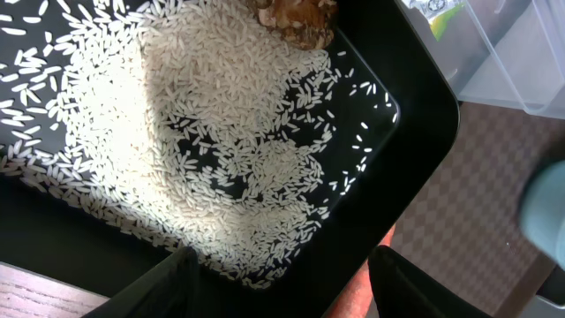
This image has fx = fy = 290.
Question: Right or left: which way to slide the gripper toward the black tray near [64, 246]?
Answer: left

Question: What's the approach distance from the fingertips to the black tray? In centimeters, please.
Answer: 2

